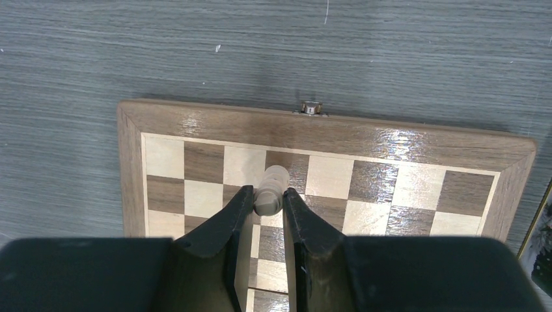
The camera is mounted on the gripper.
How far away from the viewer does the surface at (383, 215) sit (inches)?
The depth is 7.9 inches.
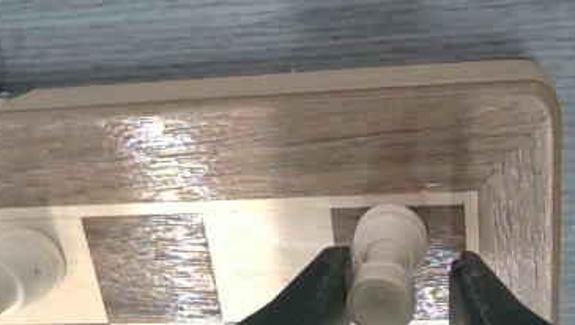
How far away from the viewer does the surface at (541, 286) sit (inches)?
The depth is 6.0 inches.
